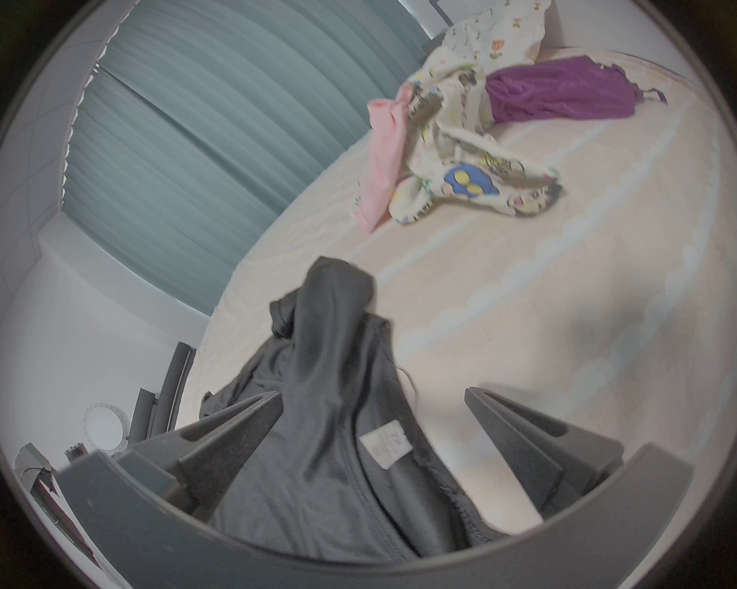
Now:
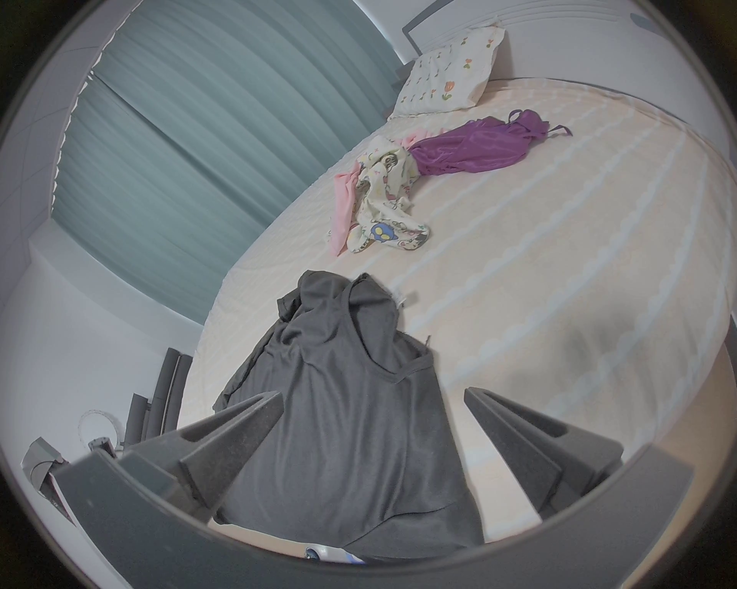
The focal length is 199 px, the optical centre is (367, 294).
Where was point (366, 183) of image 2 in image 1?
[434, 101]
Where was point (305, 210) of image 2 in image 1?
[323, 188]
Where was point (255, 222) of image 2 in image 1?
[268, 209]
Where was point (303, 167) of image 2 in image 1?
[322, 150]
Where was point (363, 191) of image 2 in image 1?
[420, 123]
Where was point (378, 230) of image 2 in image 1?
[461, 176]
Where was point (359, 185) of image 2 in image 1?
[416, 110]
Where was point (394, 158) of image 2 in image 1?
[471, 76]
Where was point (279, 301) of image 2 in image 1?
[273, 307]
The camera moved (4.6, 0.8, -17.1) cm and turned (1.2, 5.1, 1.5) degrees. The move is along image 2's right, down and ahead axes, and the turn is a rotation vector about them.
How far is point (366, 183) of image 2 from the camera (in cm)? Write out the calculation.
Match in image 1: (434, 101)
Lens distortion: too large to triangulate
Estimated depth ~ 32.6 cm
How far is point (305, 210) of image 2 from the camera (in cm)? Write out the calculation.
Match in image 1: (323, 188)
Lens distortion: too large to triangulate
Estimated depth ~ 81.2 cm
